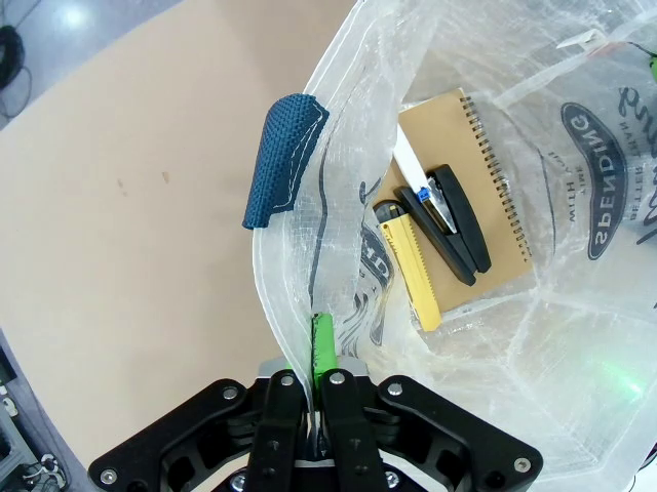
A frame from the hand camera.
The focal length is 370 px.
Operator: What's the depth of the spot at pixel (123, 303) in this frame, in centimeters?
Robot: Its depth is about 39.0 centimeters.
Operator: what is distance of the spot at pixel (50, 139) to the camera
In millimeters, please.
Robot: 355 millimeters, roughly.
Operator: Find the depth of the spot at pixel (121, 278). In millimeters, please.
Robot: 385 millimeters or so.
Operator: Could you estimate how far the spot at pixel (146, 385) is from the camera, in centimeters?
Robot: The camera is 40.9 centimeters from the spot at pixel (146, 385).
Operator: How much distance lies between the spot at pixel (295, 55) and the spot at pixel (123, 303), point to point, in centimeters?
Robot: 33.7 centimeters or so.
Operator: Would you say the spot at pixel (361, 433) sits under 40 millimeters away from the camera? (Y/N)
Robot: N
